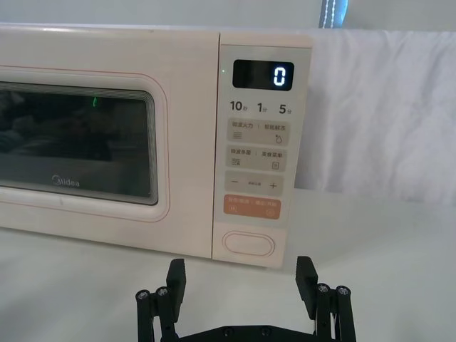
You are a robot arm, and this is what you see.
Query: Please tell me how long the button is.
[A] 98 mm [B] 57 mm
Result: B
